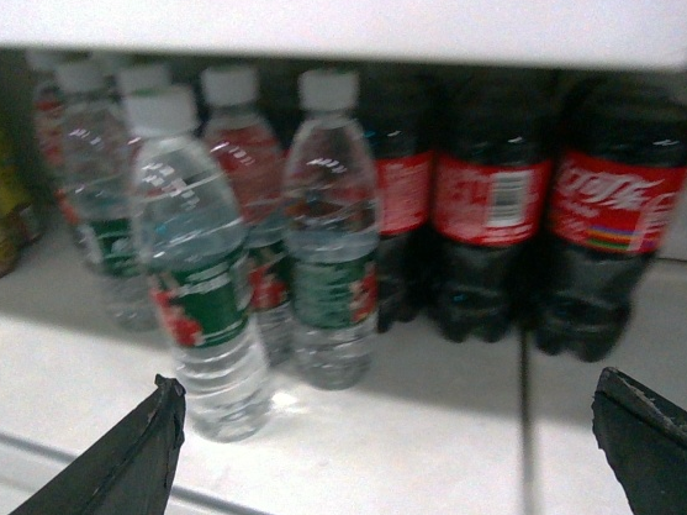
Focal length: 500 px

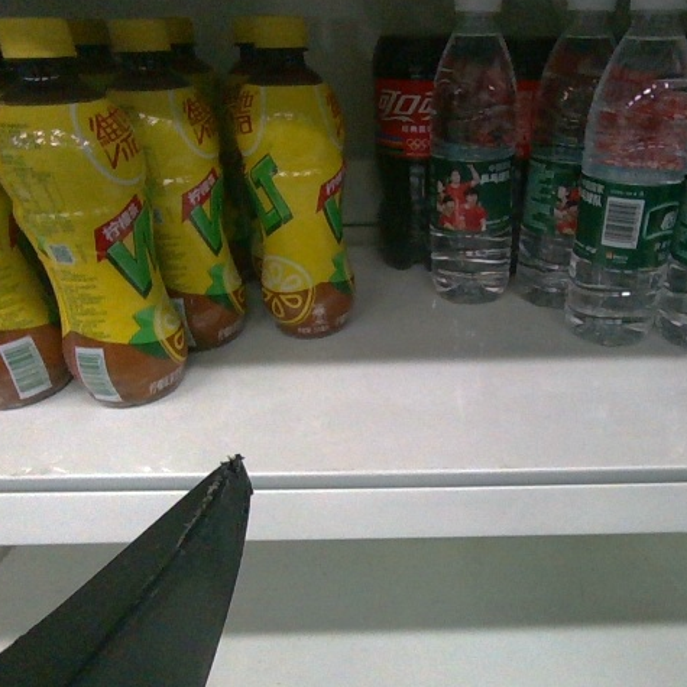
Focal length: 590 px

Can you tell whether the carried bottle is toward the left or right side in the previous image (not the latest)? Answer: left
